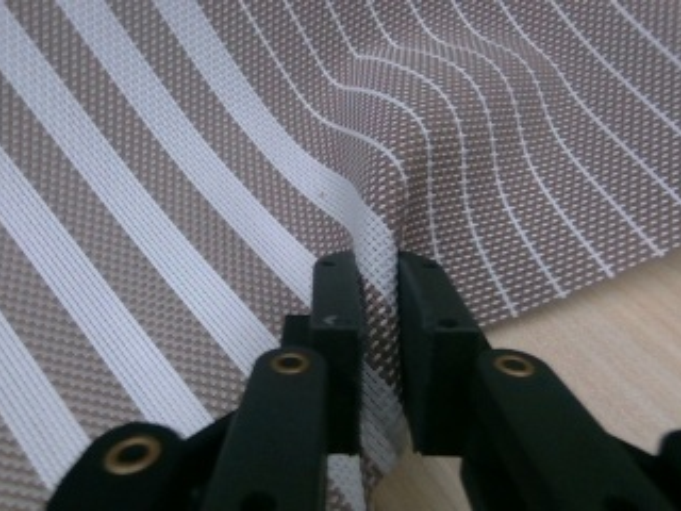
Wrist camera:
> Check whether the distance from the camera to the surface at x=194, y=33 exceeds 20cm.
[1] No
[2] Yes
1
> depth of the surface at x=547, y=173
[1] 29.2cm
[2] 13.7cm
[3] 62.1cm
2
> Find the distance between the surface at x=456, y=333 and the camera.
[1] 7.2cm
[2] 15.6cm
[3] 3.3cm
1
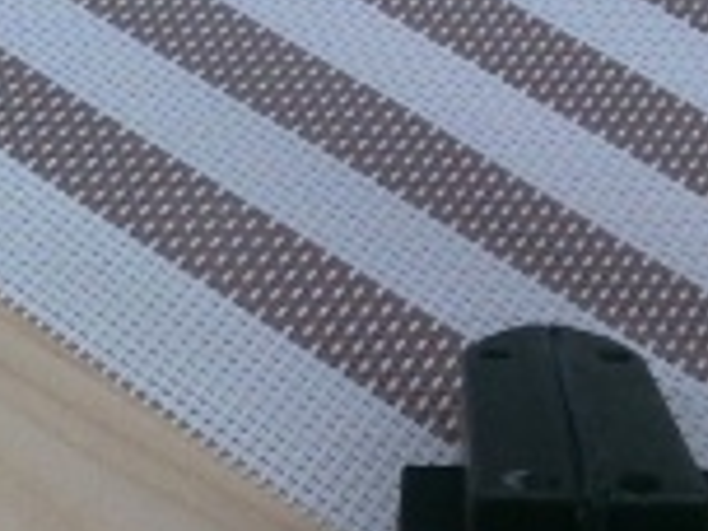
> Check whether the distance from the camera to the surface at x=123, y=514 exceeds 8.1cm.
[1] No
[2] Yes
2
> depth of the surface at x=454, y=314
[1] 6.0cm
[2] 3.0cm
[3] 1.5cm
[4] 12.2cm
4
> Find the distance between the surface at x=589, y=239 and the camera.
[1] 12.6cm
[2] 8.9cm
1
